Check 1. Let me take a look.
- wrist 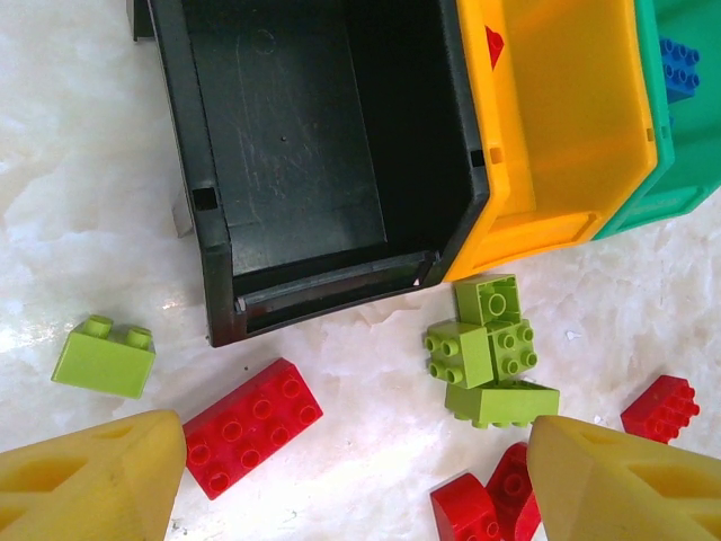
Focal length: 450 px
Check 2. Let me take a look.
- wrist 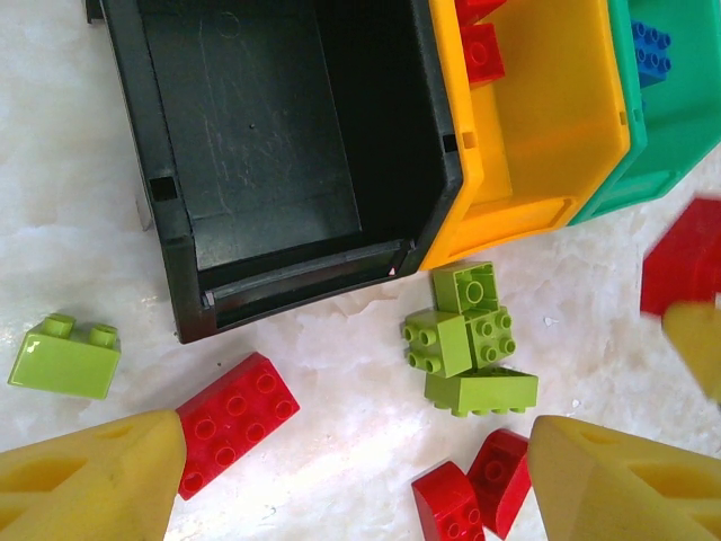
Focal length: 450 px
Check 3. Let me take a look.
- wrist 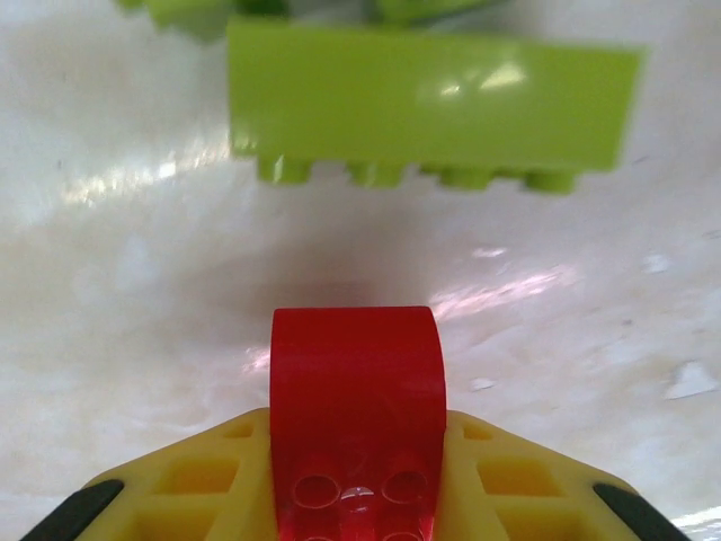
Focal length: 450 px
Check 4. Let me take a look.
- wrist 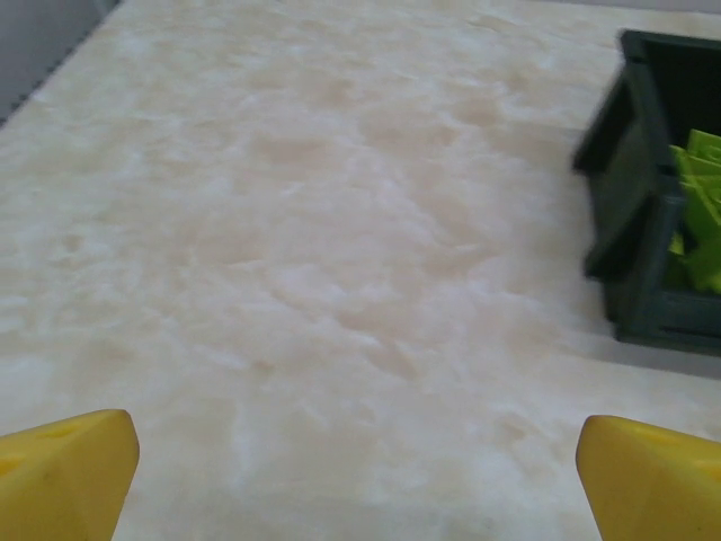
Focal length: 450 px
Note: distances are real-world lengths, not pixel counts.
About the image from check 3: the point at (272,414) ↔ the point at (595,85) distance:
3.0 in
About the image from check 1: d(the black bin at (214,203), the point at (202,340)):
3.8 in
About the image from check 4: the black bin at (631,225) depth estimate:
8.3 in
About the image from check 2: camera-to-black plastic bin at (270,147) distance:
8.9 in
